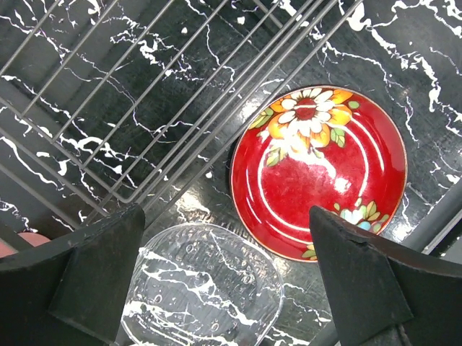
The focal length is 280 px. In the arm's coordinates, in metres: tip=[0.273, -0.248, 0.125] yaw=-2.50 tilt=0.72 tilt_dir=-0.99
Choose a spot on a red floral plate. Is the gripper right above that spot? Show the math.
Red floral plate: pixel (325, 148)
Going straight down, the gripper lands at: (222, 178)
Gap right in the image: about 0.092 m
Gap up in the image: about 0.030 m
Image right, in the arm's axes = (cos(yaw), sin(yaw)) = (cos(-2.50), sin(-2.50)) = (-0.801, -0.598)
Image up, in the arm's axes = (-sin(yaw), cos(yaw)) = (0.598, -0.801)
Move = gap right * image right + gap up * image up = 0.092 * (-0.801, -0.598) + 0.030 * (0.598, -0.801) = (-0.056, -0.079) m
Goal = tip + move = (0.273, -0.248) + (-0.056, -0.079) = (0.217, -0.327) m
Length of the move = sqrt((-0.056)^2 + (-0.079)^2) = 0.097 m
Lined up (within 0.02 m)? 0.097 >= 0.02, so no
